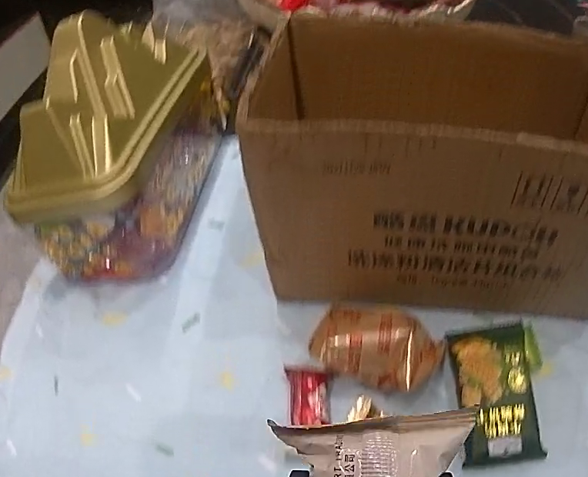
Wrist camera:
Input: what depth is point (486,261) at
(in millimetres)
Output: about 267 mm
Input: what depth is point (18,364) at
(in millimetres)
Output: about 339 mm
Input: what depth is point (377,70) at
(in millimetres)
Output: about 339 mm
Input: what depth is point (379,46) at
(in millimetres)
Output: about 324 mm
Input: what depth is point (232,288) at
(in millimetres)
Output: about 353 mm
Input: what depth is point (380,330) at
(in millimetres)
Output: about 263 mm
